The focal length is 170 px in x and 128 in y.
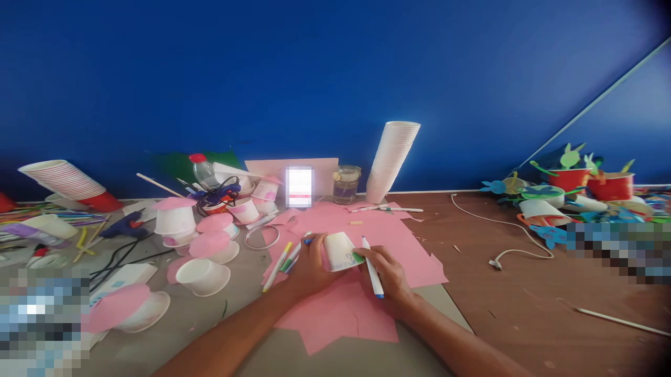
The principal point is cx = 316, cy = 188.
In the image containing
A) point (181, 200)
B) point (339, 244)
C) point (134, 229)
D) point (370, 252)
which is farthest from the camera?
point (134, 229)

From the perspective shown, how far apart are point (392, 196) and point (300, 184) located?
1.030ft

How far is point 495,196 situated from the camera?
54.9 centimetres

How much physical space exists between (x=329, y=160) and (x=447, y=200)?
42.4cm

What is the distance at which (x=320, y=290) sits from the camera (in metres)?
0.28

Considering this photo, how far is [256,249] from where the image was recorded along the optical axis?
15.39 inches

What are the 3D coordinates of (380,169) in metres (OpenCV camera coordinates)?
(0.161, -0.065, 0.419)

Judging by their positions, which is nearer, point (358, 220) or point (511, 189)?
point (358, 220)

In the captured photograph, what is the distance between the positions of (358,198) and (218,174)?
0.42 metres

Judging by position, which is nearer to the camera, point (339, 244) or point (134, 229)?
point (339, 244)

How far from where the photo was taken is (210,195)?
0.40 m

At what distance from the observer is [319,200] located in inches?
21.76

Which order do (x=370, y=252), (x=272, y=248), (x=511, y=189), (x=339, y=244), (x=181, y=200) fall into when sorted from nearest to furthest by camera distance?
(x=370, y=252) < (x=339, y=244) < (x=181, y=200) < (x=272, y=248) < (x=511, y=189)

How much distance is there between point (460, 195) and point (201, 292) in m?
0.76

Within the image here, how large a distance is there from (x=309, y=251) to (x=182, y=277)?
0.21 metres

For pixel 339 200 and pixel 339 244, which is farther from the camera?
pixel 339 200

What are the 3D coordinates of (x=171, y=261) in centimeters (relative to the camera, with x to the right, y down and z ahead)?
(-32.3, 21.6, 37.2)

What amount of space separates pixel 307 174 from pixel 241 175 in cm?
18.0

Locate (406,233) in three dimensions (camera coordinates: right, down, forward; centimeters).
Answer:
(22.2, 14.8, 41.2)

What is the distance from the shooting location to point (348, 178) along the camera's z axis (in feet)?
1.47

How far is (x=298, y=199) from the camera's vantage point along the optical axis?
0.49m

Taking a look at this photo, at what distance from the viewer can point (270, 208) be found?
1.625 ft

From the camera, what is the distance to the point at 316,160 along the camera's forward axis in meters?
0.47
